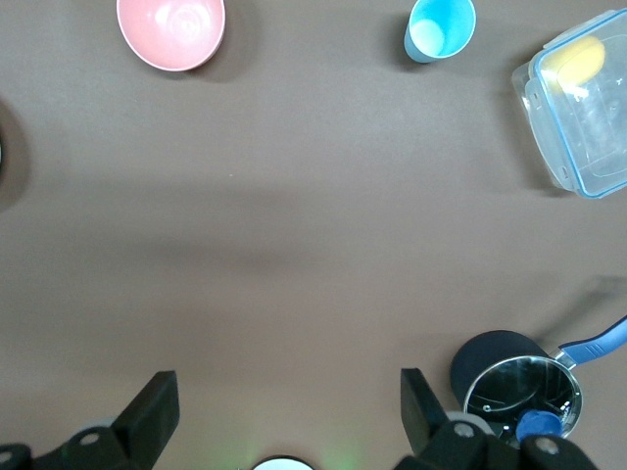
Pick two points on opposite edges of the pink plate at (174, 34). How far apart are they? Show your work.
Actual span: about 12.5 cm
Opposite edges: (123, 35), (222, 35)
Span in pixels = 222 - 123 = 99 px
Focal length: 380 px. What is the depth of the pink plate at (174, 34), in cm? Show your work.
Depth = focal length * actual span / span in pixels = 380 * 12.5 / 99 = 48.0 cm
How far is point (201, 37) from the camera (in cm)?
52.6
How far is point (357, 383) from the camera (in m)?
0.65
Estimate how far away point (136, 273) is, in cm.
61.3
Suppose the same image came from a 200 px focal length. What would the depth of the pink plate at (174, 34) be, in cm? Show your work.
Depth = focal length * actual span / span in pixels = 200 * 12.5 / 99 = 25.3 cm
